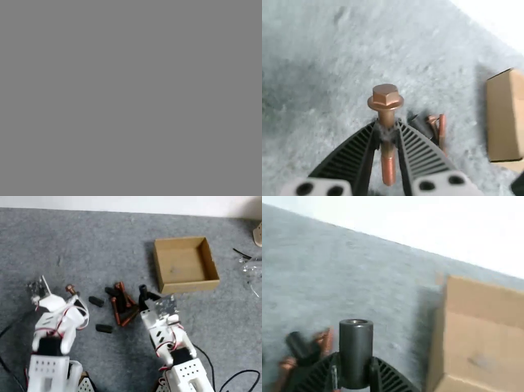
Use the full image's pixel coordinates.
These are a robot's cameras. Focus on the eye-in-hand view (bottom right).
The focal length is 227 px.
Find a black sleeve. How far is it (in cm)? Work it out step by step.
Location: (355, 350)
Opposite edges: (355, 389), (356, 319)
Size in pixels = √((356 − 355)² + (389 − 319)²) = 70 px
Actual size ≈ 3.9 cm
Distance = focal length × actual size / size in pixels = 227 × 3.9 / 70 = 12.6 cm
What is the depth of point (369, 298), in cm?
30.7
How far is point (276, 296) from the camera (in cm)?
28.9
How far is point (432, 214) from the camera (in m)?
0.382
